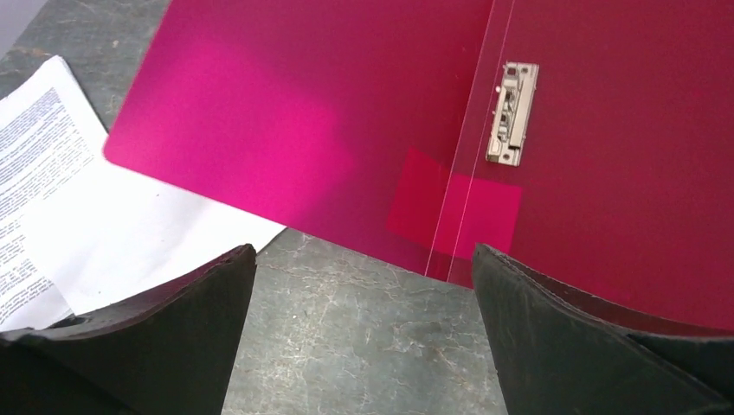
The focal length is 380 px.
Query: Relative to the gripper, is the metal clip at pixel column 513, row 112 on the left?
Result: No
